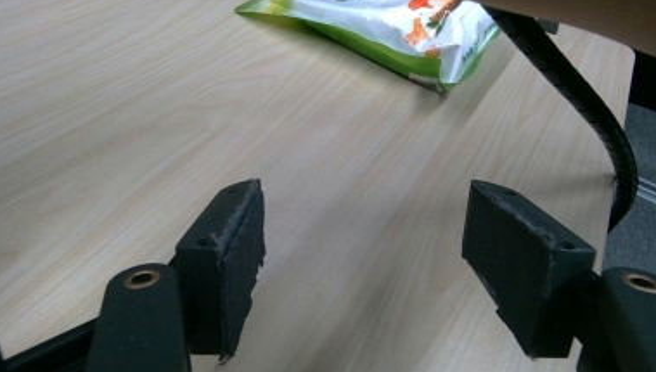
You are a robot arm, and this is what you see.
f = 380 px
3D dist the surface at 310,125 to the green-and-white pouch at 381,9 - 10.8 cm
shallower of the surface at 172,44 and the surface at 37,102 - The surface at 37,102
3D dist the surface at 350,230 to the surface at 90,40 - 25.0 cm
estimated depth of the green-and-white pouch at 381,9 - 27.5 cm
